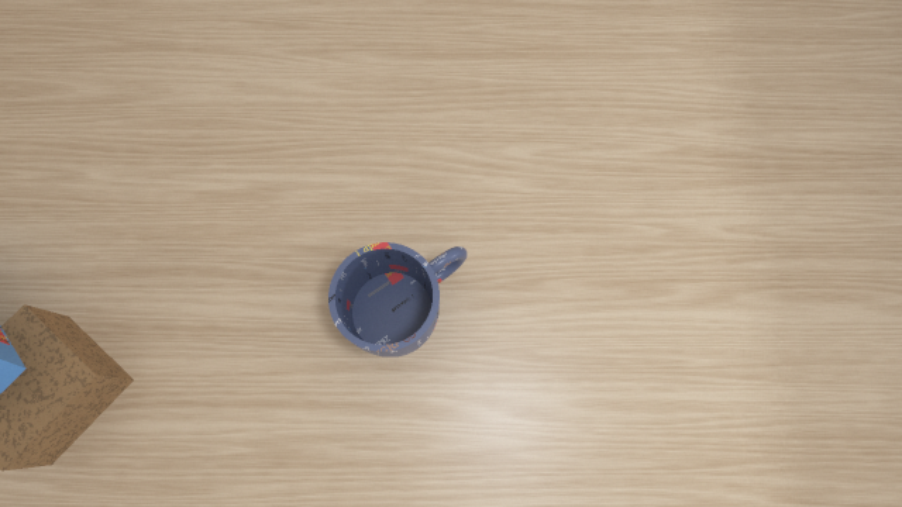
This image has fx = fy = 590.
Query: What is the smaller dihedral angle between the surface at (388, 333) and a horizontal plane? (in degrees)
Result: 0
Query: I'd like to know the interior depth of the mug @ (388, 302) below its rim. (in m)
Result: 0.064
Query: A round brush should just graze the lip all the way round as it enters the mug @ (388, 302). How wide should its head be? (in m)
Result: 0.069
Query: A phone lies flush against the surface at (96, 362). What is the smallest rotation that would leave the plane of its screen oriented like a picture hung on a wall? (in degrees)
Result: 0
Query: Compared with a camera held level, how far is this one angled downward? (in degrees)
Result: 74
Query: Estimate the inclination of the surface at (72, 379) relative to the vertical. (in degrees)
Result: 90
